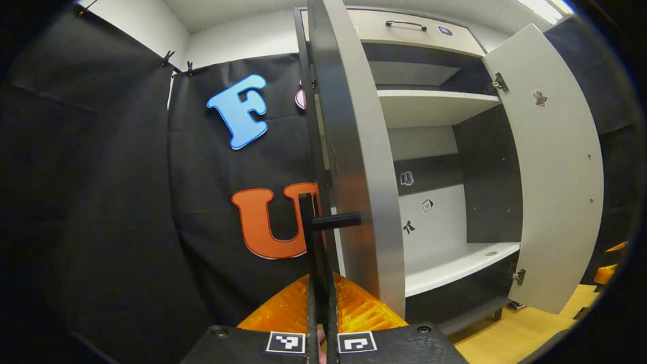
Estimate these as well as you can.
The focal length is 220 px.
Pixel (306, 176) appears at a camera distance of 65.9 centimeters.
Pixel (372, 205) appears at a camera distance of 9.7 centimeters.
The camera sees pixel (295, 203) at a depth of 65.2 centimeters.
